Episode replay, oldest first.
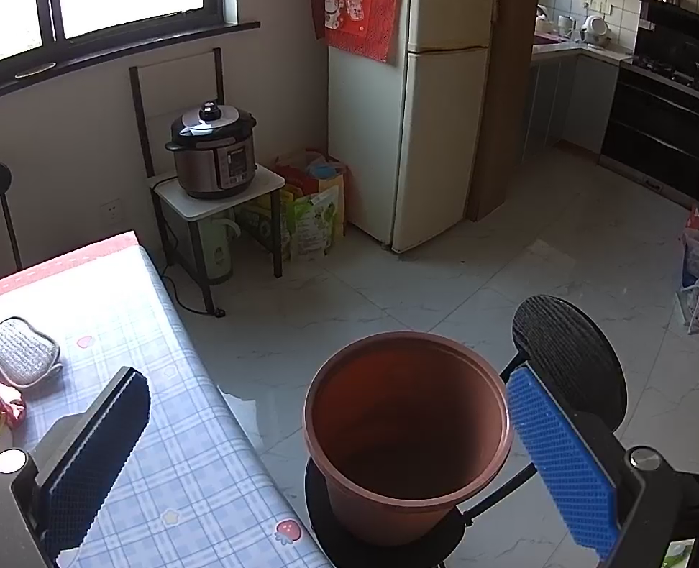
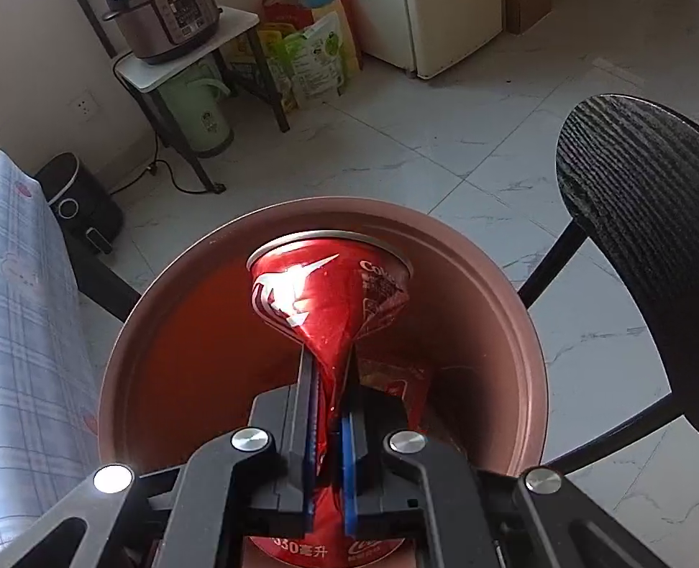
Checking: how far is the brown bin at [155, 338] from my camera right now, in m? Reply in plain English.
Its depth is about 0.28 m.

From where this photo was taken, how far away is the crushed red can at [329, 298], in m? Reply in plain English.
Around 0.10 m.

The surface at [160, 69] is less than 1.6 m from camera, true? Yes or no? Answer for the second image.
yes

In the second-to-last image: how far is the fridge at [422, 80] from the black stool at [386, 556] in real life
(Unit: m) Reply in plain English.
About 1.41 m apart.

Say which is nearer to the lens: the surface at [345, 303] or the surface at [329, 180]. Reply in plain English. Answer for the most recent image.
It looks like the surface at [345, 303] is nearer.

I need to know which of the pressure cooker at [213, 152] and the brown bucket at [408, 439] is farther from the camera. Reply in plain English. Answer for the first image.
The pressure cooker sits farther back.

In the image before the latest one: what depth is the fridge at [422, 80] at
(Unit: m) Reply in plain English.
The fridge at [422, 80] sits about 1.41 m away.

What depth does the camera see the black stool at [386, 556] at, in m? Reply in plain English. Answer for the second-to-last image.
0.61 m or so.

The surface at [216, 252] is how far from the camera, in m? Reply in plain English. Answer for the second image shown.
About 0.29 m.

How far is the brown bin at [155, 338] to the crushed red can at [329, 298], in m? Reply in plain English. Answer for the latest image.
Close to 0.22 m.

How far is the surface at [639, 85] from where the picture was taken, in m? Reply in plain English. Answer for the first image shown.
It's roughly 2.28 m from the lens.

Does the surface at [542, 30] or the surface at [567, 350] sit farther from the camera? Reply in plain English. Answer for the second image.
The more distant is the surface at [542, 30].

